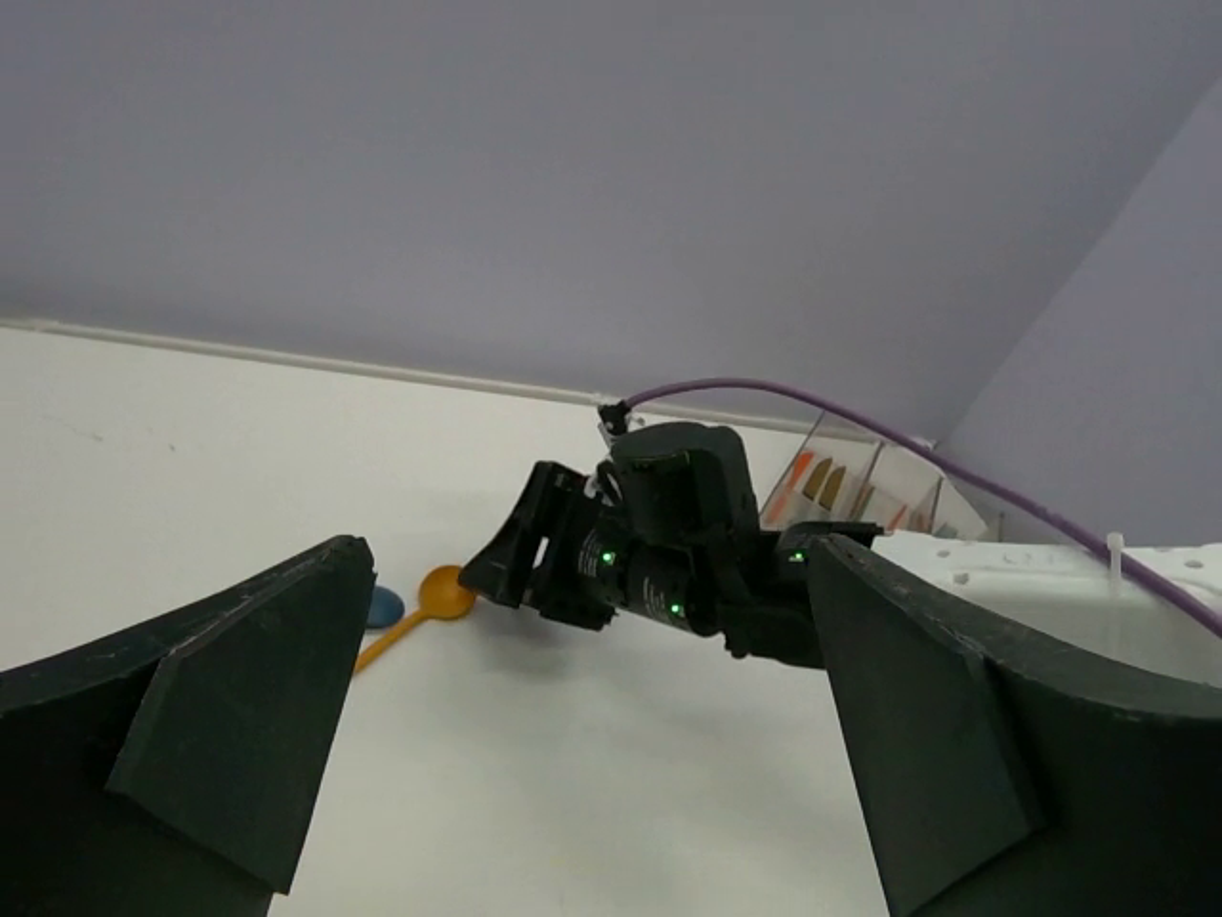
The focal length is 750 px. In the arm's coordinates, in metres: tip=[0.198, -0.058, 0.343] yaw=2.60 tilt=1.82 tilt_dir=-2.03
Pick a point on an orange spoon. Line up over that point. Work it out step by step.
Orange spoon: at (443, 600)
Going straight down, the gripper lands: below the image
Error right in the image: about -0.015 m
Error up in the image: about 0.278 m
Image right, in the arm's axes = (cos(yaw), sin(yaw)) = (cos(2.60), sin(2.60)) = (-0.857, 0.516)
Image up, in the arm's axes = (-sin(yaw), cos(yaw)) = (-0.516, -0.857)
Move = error right * image right + error up * image up = -0.015 * (-0.857, 0.516) + 0.278 * (-0.516, -0.857) = (-0.131, -0.246) m
Target = tip + move = (0.198, -0.058) + (-0.131, -0.246) = (0.067, -0.304) m
Length of the move = sqrt((-0.131)^2 + (-0.246)^2) = 0.279 m
Lined up already (within 0.02 m)? 0.279 >= 0.02, so no
